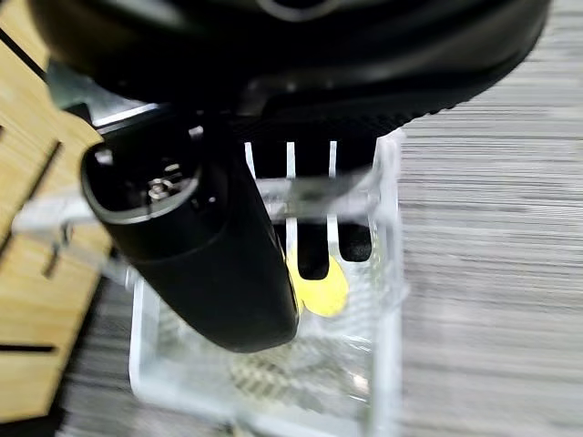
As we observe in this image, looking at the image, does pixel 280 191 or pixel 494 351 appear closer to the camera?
pixel 280 191

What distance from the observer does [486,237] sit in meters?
0.612

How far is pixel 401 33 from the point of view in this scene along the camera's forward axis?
0.143 feet

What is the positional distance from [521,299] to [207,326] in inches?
26.88

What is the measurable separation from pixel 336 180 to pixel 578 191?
842mm

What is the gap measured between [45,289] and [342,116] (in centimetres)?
66.6

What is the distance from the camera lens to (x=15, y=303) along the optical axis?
0.459m

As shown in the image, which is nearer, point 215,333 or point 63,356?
point 215,333

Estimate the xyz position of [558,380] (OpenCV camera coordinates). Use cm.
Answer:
(48.2, 27.4, 48.4)

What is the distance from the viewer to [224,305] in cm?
8.0

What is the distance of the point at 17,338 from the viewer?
1.523 feet

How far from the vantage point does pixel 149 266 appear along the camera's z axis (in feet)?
0.215

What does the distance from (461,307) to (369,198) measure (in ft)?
1.893

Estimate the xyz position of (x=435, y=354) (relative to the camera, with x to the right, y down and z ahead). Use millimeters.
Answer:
(277, 243, 526)

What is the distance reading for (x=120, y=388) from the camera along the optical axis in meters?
0.572

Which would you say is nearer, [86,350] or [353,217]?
[353,217]

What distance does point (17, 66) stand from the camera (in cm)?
45.3

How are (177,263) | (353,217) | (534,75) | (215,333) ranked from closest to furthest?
(177,263) < (215,333) < (353,217) < (534,75)

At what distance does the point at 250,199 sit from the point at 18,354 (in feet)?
2.121

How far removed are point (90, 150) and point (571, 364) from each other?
0.753m

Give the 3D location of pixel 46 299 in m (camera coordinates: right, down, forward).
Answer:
(-0.459, 0.135, 0.516)

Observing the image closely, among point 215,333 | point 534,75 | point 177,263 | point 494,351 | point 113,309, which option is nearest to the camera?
point 177,263

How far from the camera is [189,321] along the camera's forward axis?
8.4cm
